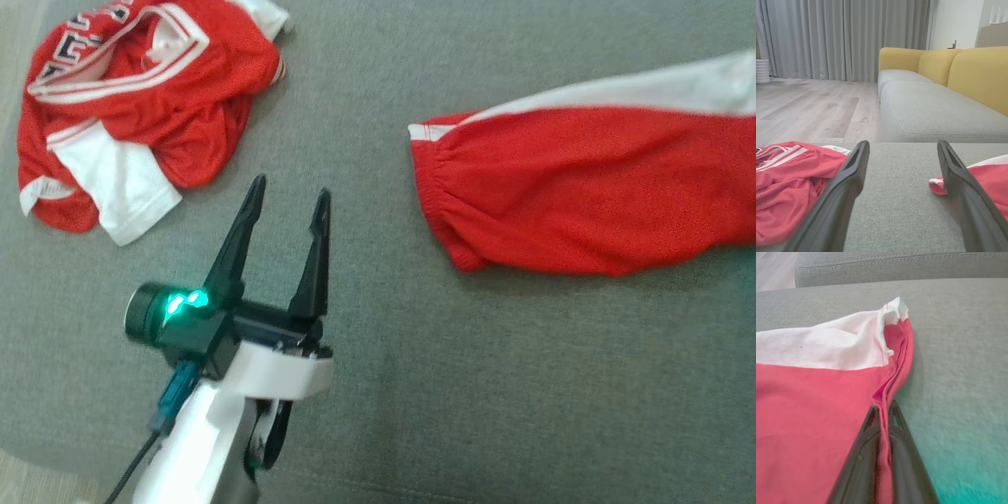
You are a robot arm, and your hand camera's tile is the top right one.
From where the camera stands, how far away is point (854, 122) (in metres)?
1.538

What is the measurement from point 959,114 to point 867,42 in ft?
10.691

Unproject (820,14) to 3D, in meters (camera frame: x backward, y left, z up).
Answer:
(-3.252, 1.101, 2.015)

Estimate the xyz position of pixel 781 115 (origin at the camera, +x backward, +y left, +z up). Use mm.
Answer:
(-1647, 907, 95)

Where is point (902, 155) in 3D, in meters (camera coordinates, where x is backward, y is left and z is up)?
(-0.341, -0.041, -0.060)

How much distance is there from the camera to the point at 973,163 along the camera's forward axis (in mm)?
307

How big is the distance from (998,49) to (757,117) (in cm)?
190.6

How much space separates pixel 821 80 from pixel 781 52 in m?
0.902

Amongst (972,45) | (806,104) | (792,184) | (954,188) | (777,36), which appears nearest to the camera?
(954,188)

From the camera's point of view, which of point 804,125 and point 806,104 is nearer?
point 804,125

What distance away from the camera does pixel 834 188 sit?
7.1 centimetres

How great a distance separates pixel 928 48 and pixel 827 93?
82.62 inches

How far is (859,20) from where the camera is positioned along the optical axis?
3.301 meters

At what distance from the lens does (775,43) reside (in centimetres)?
340.4

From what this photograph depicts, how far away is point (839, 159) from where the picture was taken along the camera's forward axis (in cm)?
27.1

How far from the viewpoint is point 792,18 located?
326.9 centimetres

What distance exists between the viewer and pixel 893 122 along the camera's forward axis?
26.71 inches

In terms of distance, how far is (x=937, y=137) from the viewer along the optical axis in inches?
21.75

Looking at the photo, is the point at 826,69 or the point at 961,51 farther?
the point at 826,69

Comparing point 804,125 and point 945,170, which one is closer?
point 945,170

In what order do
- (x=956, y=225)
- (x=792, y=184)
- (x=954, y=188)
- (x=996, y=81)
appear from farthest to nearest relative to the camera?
1. (x=996, y=81)
2. (x=792, y=184)
3. (x=956, y=225)
4. (x=954, y=188)

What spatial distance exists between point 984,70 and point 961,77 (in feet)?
1.006

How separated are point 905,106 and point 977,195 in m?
0.721
